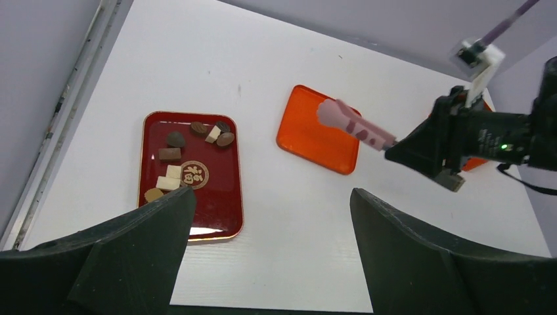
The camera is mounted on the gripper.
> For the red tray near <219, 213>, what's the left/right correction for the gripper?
10.6 cm left
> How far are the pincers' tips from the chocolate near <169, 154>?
~39.5 cm
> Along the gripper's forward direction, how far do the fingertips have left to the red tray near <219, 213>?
~15.8 cm
